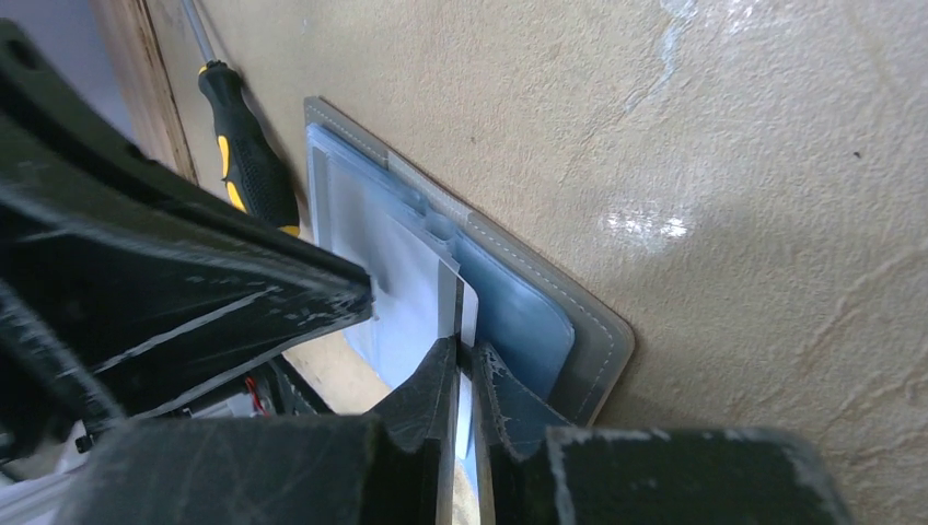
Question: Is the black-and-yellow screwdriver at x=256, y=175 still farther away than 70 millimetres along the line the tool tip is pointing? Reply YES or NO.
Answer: YES.

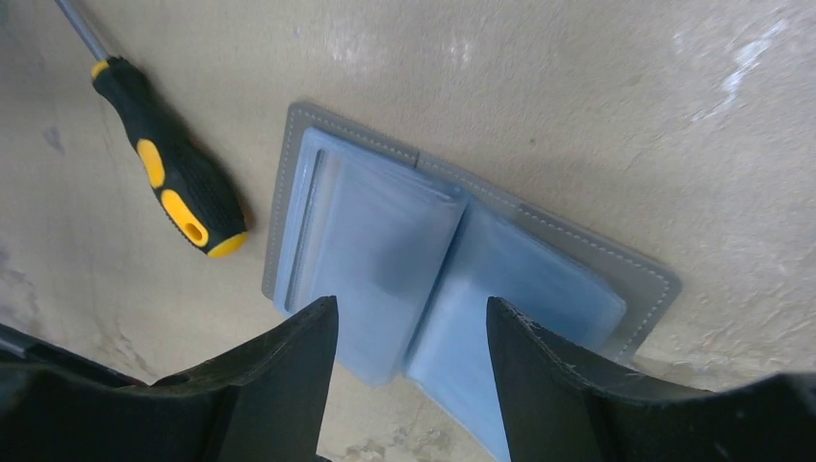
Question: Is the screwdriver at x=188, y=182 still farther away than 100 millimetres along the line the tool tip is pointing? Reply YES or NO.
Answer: NO.

